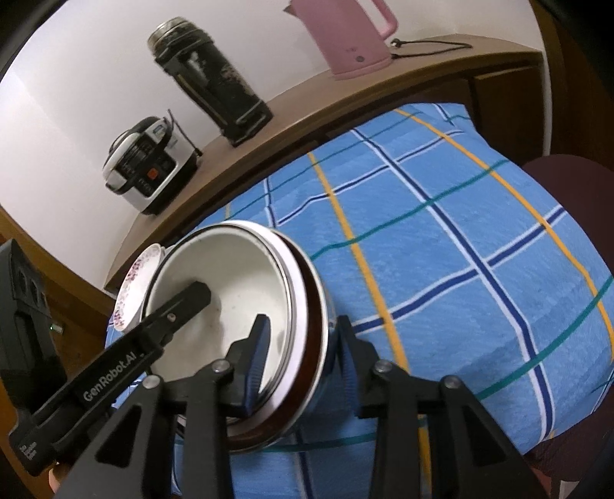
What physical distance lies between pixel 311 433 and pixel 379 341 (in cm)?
8.0

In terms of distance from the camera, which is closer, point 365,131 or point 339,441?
point 339,441

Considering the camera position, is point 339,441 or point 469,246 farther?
point 469,246

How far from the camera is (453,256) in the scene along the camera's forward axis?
0.481ft

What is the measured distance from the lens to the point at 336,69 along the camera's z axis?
0.370m

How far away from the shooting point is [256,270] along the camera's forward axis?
143 millimetres

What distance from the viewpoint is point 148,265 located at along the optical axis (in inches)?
15.65

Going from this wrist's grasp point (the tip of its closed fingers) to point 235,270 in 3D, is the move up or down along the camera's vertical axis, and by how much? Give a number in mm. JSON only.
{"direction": "up", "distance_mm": 32}

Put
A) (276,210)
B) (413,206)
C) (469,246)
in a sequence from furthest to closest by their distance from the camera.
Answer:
1. (276,210)
2. (413,206)
3. (469,246)

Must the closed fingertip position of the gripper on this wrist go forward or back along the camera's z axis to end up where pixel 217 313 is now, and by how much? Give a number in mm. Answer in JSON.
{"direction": "forward", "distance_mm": 28}

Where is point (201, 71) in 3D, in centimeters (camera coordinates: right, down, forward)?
(-18.0, -34.8, 29.4)

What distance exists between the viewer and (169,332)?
0.114m

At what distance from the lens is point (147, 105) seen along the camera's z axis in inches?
20.29

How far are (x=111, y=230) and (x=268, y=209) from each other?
70.1 centimetres

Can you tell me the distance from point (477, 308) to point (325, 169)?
0.798ft

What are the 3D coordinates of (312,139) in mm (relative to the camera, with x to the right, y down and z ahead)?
(22, -207, 357)

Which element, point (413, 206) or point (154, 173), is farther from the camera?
point (154, 173)

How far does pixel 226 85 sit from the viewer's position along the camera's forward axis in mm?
334

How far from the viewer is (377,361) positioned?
3.26 inches

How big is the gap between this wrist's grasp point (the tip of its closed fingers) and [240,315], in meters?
0.046

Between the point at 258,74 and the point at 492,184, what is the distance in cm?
69.5

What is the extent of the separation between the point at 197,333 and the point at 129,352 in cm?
7.5

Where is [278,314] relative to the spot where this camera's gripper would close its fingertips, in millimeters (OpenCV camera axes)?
(-14, -5, 9)

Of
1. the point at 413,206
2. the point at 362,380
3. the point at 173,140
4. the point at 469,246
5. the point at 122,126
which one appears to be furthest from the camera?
the point at 122,126

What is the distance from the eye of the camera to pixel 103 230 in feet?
1.940

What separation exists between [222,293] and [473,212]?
209 millimetres

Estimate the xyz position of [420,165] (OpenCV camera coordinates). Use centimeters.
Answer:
(12.8, -10.3, 21.1)
